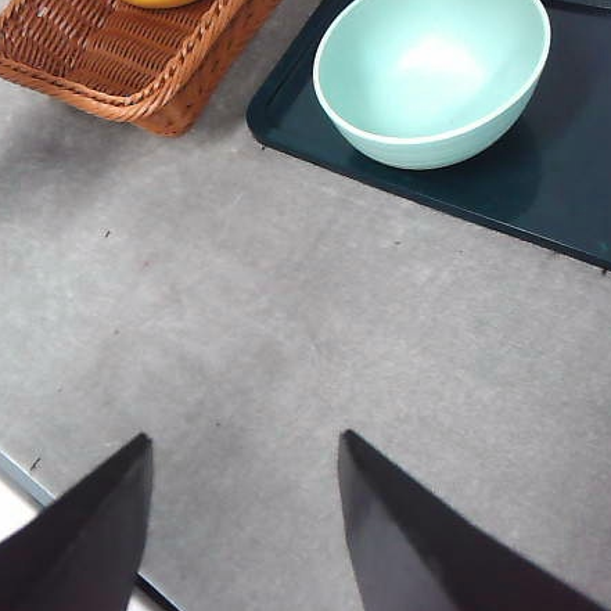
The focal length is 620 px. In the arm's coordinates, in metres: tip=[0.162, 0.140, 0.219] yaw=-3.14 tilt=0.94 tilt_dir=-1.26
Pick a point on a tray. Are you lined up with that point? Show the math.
Tray: at (590, 182)
Spot straight below the gripper: (406, 568)
Error right in the image ~ 0.117 m
Error up in the image ~ 0.183 m
Image right, in the arm's axes = (cos(yaw), sin(yaw)) = (cos(-3.14), sin(-3.14)) = (-1.000, -0.002)
Image up, in the arm's axes = (-sin(yaw), cos(yaw)) = (0.002, -1.000)
Move = error right * image right + error up * image up = 0.117 * (-1.000, -0.002) + 0.183 * (0.002, -1.000) = (-0.117, -0.183) m
Goal = tip + move = (0.162, 0.140) + (-0.117, -0.183) = (0.045, -0.043) m
Distance to move = sqrt((-0.117)**2 + (-0.183)**2) = 0.217 m
Lined up (within 0.02 m)? 0.217 >= 0.02, so no
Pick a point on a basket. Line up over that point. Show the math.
Basket: at (133, 57)
Spot straight below the gripper: (406, 568)
Error right in the image ~ -0.161 m
Error up in the image ~ 0.370 m
Image right, in the arm's axes = (cos(yaw), sin(yaw)) = (cos(-3.14), sin(-3.14)) = (-1.000, -0.002)
Image up, in the arm's axes = (-sin(yaw), cos(yaw)) = (0.002, -1.000)
Move = error right * image right + error up * image up = -0.161 * (-1.000, -0.002) + 0.370 * (0.002, -1.000) = (0.162, -0.370) m
Goal = tip + move = (0.162, 0.140) + (0.162, -0.370) = (0.324, -0.230) m
Distance to move = sqrt(0.162**2 + (-0.370)**2) = 0.404 m
Lined up already (within 0.02 m)? 0.404 >= 0.02, so no
